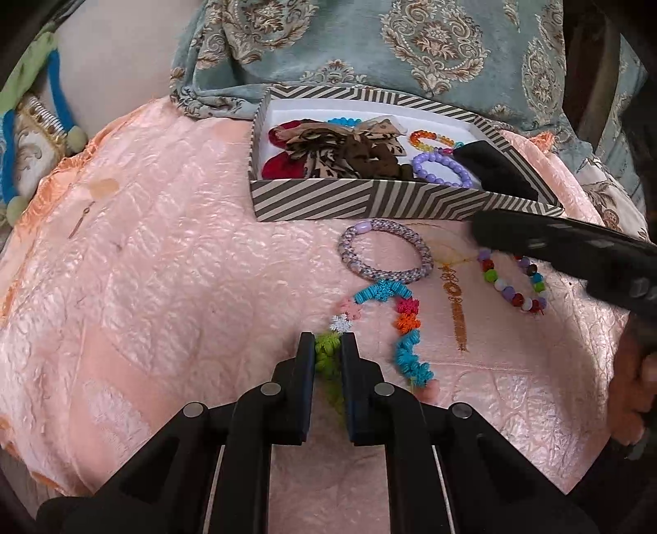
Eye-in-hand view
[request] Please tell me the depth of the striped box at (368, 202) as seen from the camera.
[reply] roughly 165 millimetres
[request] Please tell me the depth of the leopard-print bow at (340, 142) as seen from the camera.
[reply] roughly 193 millimetres
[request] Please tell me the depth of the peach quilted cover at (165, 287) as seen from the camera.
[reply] roughly 130 millimetres
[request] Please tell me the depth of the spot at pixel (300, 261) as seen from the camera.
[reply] roughly 153 millimetres
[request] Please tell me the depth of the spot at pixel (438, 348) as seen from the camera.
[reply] roughly 125 millimetres
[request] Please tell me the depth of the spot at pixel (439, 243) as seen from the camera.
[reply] roughly 174 millimetres
